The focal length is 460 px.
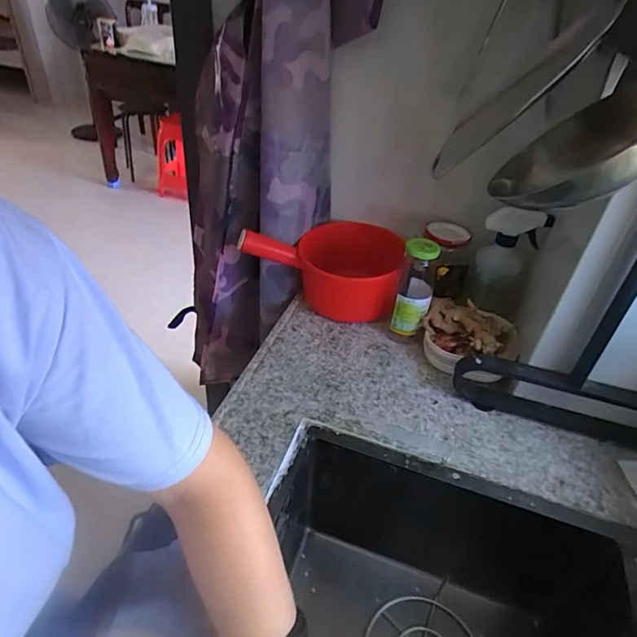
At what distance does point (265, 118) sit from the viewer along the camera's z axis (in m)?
0.65

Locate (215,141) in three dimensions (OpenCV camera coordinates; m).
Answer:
(-0.160, -0.274, 0.707)

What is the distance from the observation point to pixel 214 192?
76.1cm

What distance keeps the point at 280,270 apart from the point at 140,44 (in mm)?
2232

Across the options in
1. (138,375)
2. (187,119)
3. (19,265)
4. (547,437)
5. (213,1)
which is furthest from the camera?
(187,119)

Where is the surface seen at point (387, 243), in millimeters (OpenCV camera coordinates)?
(119, -128, 787)

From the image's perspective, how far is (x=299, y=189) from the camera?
708mm

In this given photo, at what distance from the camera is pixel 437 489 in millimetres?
559

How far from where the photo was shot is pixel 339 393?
0.63 m

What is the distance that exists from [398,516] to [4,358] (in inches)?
20.57

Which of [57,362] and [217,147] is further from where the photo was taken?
[217,147]

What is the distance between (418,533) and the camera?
601mm

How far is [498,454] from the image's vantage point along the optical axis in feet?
1.90

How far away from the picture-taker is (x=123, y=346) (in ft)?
0.89

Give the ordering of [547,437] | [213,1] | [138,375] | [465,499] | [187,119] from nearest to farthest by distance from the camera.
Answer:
[138,375] → [465,499] → [547,437] → [213,1] → [187,119]

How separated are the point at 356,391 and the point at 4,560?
1.506 feet

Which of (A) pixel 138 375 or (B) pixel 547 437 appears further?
(B) pixel 547 437

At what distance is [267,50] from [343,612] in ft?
2.42

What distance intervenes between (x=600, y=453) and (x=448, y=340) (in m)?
0.24

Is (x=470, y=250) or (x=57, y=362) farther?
(x=470, y=250)

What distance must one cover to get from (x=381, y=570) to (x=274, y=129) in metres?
0.64

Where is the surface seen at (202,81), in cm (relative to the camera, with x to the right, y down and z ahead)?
(-17.9, -36.5, 70.6)

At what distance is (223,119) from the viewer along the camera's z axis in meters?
0.69
